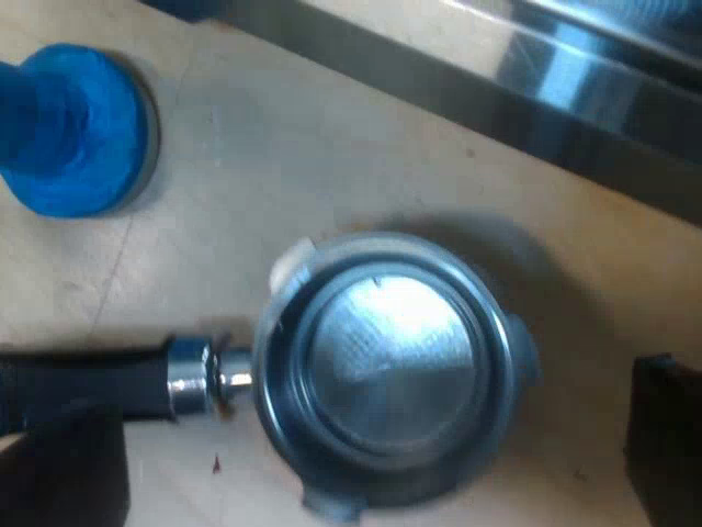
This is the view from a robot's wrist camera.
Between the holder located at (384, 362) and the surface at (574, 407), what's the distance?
~0.053 m

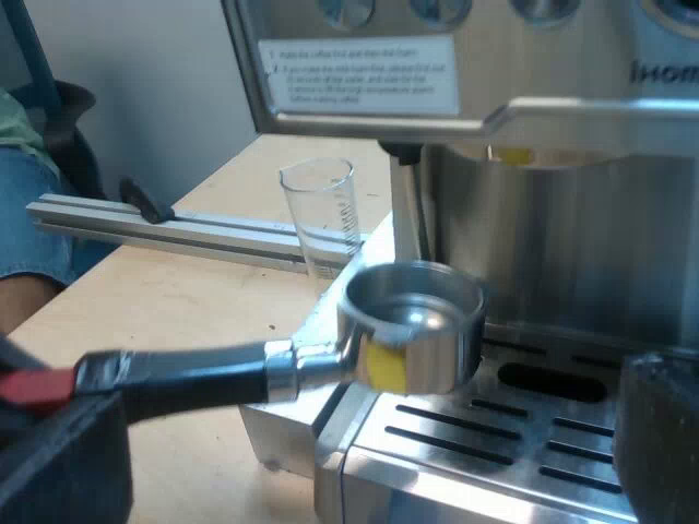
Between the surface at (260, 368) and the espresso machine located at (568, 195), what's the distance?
~0.176 m

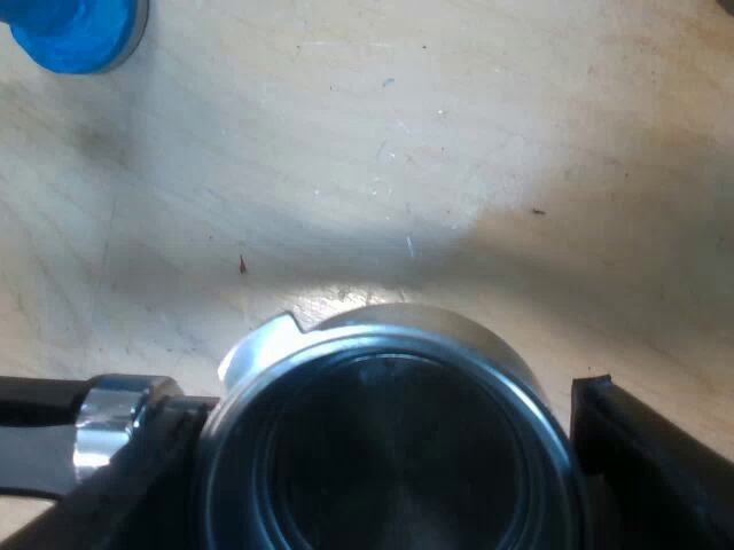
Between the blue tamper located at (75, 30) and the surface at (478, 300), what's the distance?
~0.156 m

